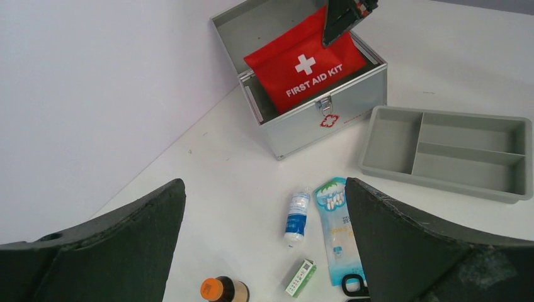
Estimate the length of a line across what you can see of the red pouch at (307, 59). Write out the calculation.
True size ≈ 17.7 cm
Edges: (264, 87), (348, 33)
Size in pixels = √((348 − 264)² + (87 − 33)²) = 100 px
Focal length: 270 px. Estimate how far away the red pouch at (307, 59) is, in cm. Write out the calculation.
Distance = focal length × true size ÷ size in pixels = 270 × 17.7 ÷ 100 = 47.8 cm
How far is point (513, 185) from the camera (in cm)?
40.3
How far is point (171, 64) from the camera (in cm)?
61.3
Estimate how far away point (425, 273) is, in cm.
7.5
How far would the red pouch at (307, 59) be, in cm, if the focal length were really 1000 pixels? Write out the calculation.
Distance = focal length × true size ÷ size in pixels = 1000 × 17.7 ÷ 100 = 177.0 cm
